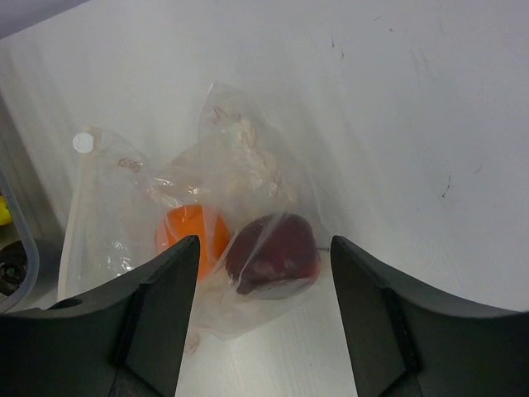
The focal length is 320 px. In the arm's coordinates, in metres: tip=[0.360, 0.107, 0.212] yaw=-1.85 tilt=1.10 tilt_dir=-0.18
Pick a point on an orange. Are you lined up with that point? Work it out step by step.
Orange: at (199, 221)
Spot straight below the gripper: (298, 257)
Gap right in the image ~ -0.092 m
Gap up in the image ~ 0.036 m
Image right, in the arm's axes = (cos(yaw), sin(yaw)) = (cos(-1.85), sin(-1.85)) = (-0.276, -0.961)
Image up, in the arm's axes = (-sin(yaw), cos(yaw)) = (0.961, -0.276)
Move = gap right * image right + gap up * image up = -0.092 * (-0.276, -0.961) + 0.036 * (0.961, -0.276) = (0.060, 0.078) m
Target = tip + move = (0.360, 0.107) + (0.060, 0.078) = (0.420, 0.185) m
Distance to move = sqrt(0.060**2 + 0.078**2) = 0.098 m
Lined up (within 0.02 m)? 0.098 >= 0.02, so no
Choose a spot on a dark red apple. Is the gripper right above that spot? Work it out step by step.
Dark red apple: at (273, 258)
Spot straight below the gripper: (298, 257)
Gap right in the image ~ -0.022 m
Gap up in the image ~ -0.001 m
Image right, in the arm's axes = (cos(yaw), sin(yaw)) = (cos(-1.85), sin(-1.85)) = (-0.276, -0.961)
Image up, in the arm's axes = (-sin(yaw), cos(yaw)) = (0.961, -0.276)
Move = gap right * image right + gap up * image up = -0.022 * (-0.276, -0.961) + (-0.001) * (0.961, -0.276) = (0.005, 0.021) m
Target = tip + move = (0.360, 0.107) + (0.005, 0.021) = (0.365, 0.128) m
Distance to move = sqrt(0.005**2 + 0.021**2) = 0.022 m
Lined up (within 0.02 m)? 0.022 >= 0.02, so no
